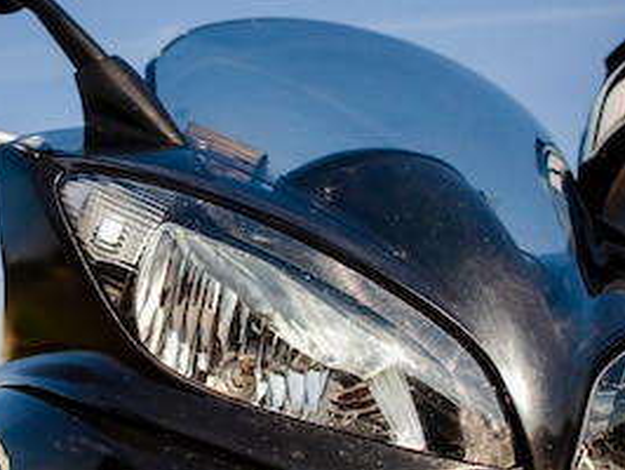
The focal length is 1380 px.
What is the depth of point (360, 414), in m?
0.678
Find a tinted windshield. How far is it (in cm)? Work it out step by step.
Location: (363, 111)
Opposite edges: (165, 50), (560, 172)
Size in pixels = sqrt((560 - 165)^2 + (172 - 50)^2) = 413 px
Actual size ≈ 27.1 cm
Distance from the camera = focal length * actual size / size in pixels = 1380 * 27.1 / 413 = 90.6 cm
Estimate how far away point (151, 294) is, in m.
0.742
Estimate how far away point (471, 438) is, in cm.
66.5
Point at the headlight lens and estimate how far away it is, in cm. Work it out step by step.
Location: (283, 325)
Opposite edges: (62, 203), (513, 452)
Size in pixels = sqrt((513 - 62)^2 + (452 - 203)^2) = 515 px
Actual size ≈ 26.3 cm
Distance from the camera = focal length * actual size / size in pixels = 1380 * 26.3 / 515 = 70.5 cm
